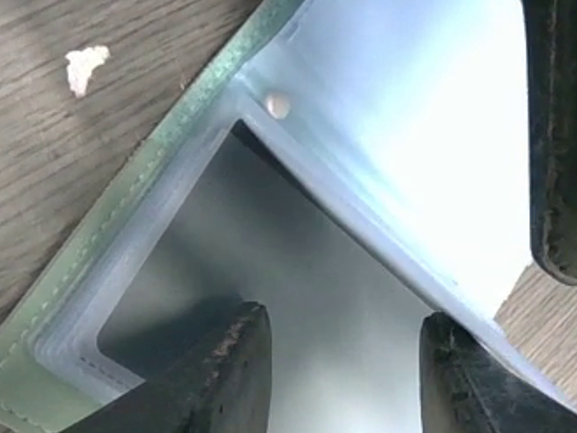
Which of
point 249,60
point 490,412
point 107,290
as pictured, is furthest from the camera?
point 249,60

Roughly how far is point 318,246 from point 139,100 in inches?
1.86

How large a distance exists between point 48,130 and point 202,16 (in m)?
0.039

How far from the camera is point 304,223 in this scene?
16.1 centimetres

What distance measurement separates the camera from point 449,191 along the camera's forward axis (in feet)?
0.615

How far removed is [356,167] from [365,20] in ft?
0.108

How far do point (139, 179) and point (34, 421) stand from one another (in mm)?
48

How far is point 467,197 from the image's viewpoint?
0.191 metres

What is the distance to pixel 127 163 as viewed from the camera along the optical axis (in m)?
0.150

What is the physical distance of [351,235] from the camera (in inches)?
6.59

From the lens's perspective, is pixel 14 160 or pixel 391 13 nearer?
pixel 14 160

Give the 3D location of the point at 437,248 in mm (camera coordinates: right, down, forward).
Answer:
(37, 8, 186)

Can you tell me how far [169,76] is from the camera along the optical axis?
154 millimetres

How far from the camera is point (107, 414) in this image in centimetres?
9.3

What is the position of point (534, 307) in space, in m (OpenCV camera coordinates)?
(0.072, 0.027, 0.216)

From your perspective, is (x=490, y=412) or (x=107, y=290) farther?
(x=107, y=290)

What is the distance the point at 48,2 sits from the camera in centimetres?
14.2

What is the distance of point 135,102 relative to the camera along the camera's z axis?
0.151 meters

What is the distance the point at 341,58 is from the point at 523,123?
0.062m

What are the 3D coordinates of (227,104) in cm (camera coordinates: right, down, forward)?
(-1.2, -2.2, 15.4)

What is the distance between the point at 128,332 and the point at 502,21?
12.3cm

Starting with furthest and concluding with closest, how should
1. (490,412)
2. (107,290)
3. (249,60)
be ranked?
(249,60) → (107,290) → (490,412)

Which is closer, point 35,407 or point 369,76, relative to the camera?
point 35,407
